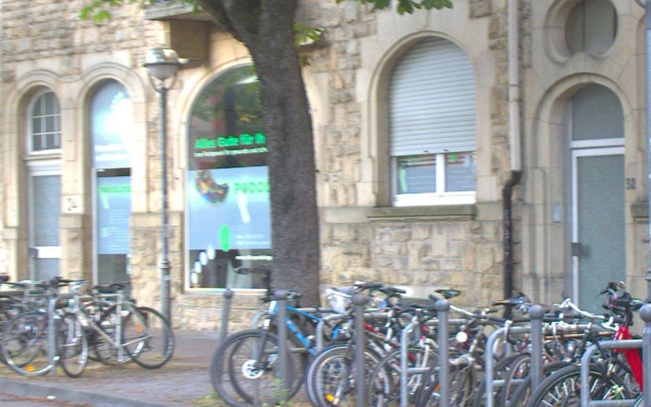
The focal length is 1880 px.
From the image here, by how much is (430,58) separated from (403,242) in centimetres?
226

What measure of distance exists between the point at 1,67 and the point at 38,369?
11.0 meters

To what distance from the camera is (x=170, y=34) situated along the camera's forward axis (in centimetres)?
2730

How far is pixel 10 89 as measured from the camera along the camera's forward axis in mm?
29869

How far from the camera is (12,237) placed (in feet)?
97.4

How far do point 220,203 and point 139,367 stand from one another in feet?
19.7

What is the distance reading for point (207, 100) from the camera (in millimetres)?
26646

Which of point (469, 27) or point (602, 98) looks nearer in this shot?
point (602, 98)

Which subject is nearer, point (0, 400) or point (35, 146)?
point (0, 400)

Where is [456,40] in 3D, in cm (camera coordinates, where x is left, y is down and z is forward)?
(-155, -192, 2251)

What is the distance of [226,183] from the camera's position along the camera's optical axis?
86.3 feet

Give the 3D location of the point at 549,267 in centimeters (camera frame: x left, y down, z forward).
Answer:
(-248, 71, 2098)

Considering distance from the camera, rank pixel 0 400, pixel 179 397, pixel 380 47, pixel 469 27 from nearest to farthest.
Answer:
pixel 179 397 → pixel 0 400 → pixel 469 27 → pixel 380 47

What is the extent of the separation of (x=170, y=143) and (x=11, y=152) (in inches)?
146

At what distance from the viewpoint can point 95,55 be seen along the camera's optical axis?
93.2 feet

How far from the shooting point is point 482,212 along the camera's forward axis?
2172 cm

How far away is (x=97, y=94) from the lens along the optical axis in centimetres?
2838

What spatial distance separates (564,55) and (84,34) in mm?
10031

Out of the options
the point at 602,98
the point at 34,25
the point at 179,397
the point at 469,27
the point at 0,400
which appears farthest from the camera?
the point at 34,25

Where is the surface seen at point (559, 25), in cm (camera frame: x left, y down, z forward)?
(-256, -194, 2080)

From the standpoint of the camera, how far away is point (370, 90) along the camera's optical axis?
938 inches

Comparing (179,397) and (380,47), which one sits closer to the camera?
(179,397)

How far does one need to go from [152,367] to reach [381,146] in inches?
181
